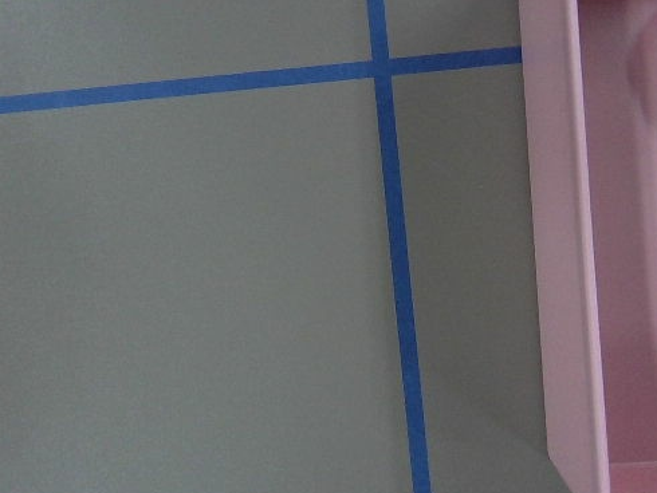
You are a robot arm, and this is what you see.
[request] How far back from the lens is point 232,3, in cm? A rough figure will do.
[reply] 36 cm
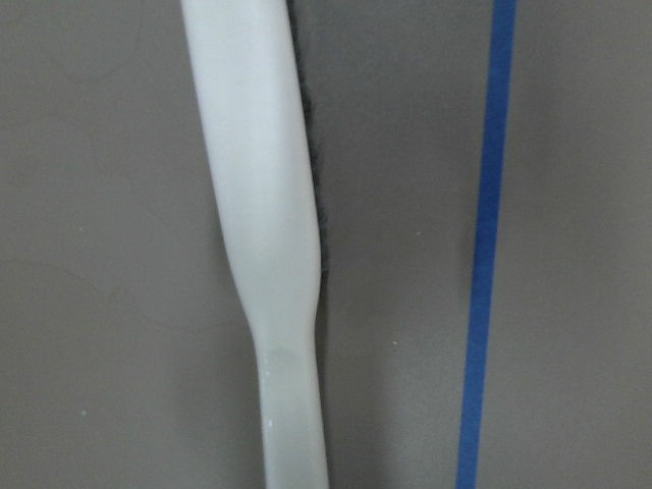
[request] How far back from the lens is point 252,437, in cm? A rough figure will do.
[reply] 25 cm
